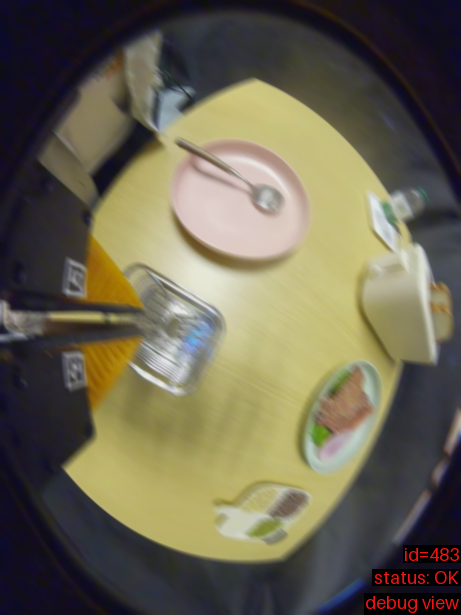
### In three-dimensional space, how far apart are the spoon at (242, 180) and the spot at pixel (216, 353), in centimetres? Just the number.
25.3

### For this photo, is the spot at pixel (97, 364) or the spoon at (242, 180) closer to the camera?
spot at pixel (97, 364)

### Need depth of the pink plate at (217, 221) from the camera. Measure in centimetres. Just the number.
26.7

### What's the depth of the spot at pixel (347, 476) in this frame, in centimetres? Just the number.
27.0

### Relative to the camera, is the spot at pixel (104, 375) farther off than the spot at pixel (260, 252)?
no

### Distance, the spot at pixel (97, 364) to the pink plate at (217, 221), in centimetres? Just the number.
24.2

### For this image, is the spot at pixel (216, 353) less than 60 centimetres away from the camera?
yes

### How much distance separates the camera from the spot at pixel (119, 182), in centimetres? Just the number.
26.1

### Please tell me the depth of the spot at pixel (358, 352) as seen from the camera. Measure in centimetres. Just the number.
29.5

